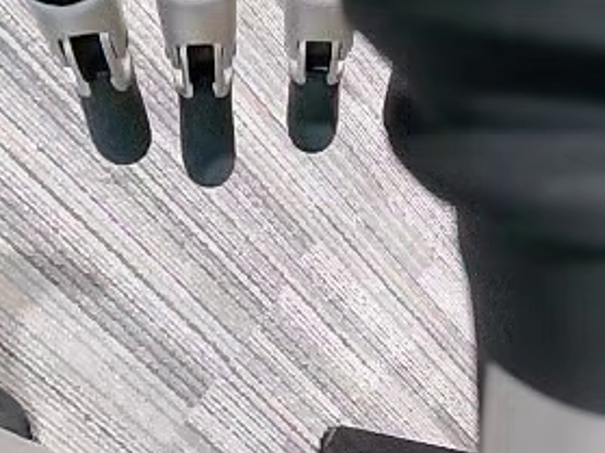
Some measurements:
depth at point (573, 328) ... 51 mm
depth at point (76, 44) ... 138 mm
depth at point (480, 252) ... 53 mm
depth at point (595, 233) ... 46 mm
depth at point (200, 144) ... 168 mm
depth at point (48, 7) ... 124 mm
